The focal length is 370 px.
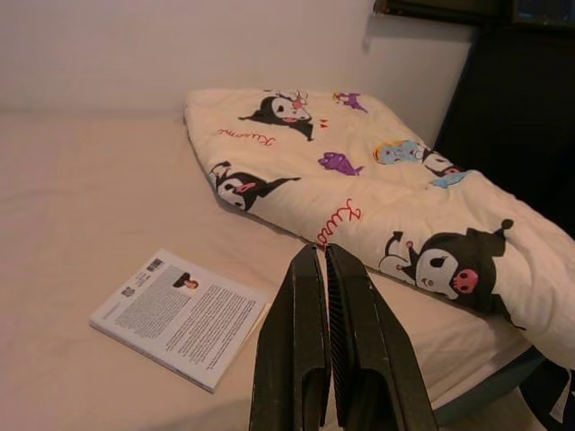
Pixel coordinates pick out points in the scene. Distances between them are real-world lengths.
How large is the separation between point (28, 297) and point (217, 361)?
0.298 meters

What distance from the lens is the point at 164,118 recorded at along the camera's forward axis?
1043 mm

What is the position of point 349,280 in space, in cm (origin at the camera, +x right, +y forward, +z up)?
(1.4, 8.7, -1.7)

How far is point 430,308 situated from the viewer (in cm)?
60.6

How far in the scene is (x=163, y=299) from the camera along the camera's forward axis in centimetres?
51.8

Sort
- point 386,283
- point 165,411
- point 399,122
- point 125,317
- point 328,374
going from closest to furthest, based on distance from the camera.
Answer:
point 328,374, point 165,411, point 125,317, point 386,283, point 399,122

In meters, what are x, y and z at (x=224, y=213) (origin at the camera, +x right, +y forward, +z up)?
(-0.135, 0.742, -0.004)

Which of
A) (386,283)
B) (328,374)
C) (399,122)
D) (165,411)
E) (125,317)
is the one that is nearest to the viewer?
(328,374)

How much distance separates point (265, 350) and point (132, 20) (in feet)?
3.439

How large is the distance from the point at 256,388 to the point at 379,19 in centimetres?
132.1

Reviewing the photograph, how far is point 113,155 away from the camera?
84.6 centimetres

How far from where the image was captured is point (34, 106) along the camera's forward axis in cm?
93.1

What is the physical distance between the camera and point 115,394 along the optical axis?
418 mm

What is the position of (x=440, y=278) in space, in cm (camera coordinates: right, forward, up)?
(24.8, 60.2, -11.1)

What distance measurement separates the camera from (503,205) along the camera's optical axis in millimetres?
661

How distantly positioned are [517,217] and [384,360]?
67.5cm

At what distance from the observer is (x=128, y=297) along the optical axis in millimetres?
514

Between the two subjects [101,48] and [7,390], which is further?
[101,48]

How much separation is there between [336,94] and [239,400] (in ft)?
3.271

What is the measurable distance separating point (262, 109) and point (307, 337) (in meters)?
1.034

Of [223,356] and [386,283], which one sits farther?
[386,283]

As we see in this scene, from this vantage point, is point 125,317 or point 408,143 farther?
point 408,143

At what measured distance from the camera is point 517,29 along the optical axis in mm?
1226
